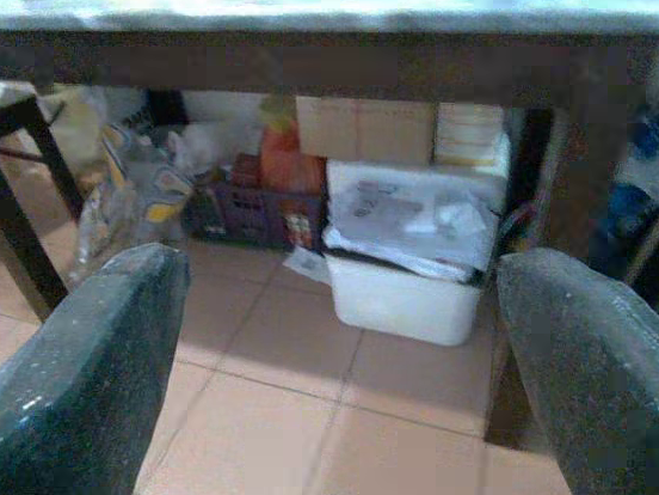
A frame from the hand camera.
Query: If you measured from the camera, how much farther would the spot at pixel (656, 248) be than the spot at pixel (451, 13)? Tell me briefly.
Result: 45.1 centimeters more distance.
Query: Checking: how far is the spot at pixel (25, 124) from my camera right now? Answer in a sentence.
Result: The camera is 119.0 centimeters from the spot at pixel (25, 124).
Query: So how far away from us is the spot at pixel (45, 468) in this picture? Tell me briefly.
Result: Approximately 5.5 centimeters.
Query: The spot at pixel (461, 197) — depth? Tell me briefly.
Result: 93.4 centimeters from the camera.
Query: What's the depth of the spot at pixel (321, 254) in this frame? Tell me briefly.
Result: Around 123.2 centimeters.
